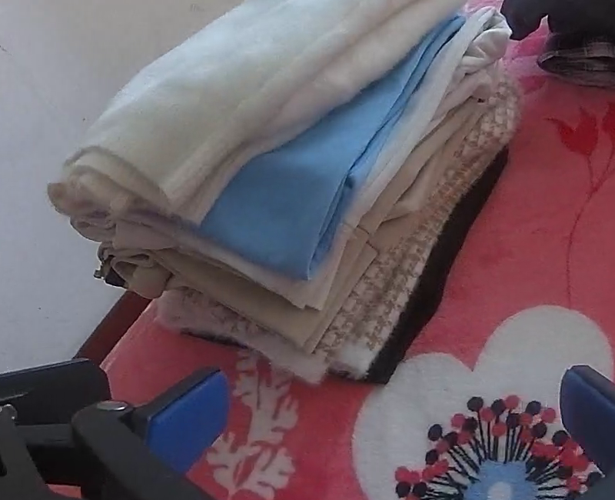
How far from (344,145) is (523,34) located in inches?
11.71

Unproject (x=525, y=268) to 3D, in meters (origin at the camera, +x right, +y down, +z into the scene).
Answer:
(0.163, 0.015, 0.410)

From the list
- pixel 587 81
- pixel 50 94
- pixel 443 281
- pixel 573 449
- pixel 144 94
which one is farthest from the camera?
pixel 50 94

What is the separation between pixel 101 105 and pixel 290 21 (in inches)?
38.50

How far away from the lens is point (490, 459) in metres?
0.320

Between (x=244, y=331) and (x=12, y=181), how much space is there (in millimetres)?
894

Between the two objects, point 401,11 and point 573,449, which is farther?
point 401,11

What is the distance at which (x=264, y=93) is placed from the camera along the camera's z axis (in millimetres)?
327

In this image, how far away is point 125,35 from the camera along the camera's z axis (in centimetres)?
121.5

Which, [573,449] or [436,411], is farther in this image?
[436,411]

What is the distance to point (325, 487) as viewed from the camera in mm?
352

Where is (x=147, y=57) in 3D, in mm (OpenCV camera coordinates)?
(-390, -449, 1275)

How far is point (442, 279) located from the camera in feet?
1.413

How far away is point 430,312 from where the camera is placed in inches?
16.36

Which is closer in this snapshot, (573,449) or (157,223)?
(573,449)

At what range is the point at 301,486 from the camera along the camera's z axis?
1.176ft

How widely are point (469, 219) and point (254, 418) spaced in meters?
0.235

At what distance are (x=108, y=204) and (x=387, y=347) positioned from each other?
8.29 inches

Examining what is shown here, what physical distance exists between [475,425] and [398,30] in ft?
0.888

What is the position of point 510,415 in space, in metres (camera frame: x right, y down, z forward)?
(0.125, 0.105, 0.335)

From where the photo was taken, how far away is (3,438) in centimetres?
7.7

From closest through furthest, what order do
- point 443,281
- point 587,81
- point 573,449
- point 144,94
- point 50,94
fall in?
point 573,449 < point 144,94 < point 443,281 < point 587,81 < point 50,94

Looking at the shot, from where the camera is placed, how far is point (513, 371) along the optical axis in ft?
1.166
